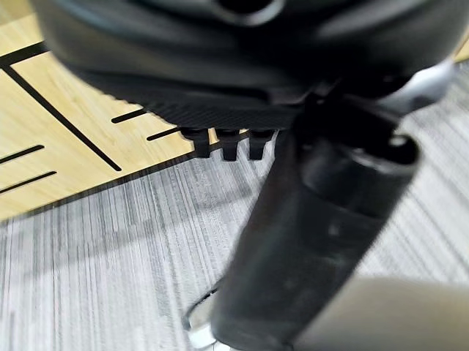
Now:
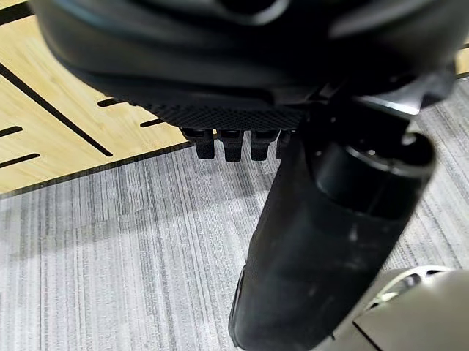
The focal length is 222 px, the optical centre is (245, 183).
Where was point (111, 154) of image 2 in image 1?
[120, 169]
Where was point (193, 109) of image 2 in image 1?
on the gripper
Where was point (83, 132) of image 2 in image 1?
[96, 148]
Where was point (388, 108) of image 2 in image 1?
moved
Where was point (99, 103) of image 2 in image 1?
[112, 120]
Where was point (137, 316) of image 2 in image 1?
[150, 319]
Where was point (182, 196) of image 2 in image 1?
[186, 203]
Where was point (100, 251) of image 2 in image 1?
[112, 260]
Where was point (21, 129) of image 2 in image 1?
[43, 147]
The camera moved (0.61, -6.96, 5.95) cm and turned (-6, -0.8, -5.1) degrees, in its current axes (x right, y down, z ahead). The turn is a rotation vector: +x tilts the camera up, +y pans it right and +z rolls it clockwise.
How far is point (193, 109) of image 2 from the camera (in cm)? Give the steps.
In image 1: it moves with the camera, so can't triangulate
Depth by eye: about 6.9 cm
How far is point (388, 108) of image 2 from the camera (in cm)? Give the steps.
In image 1: it moved, so can't triangulate
Depth by eye: about 5.3 cm
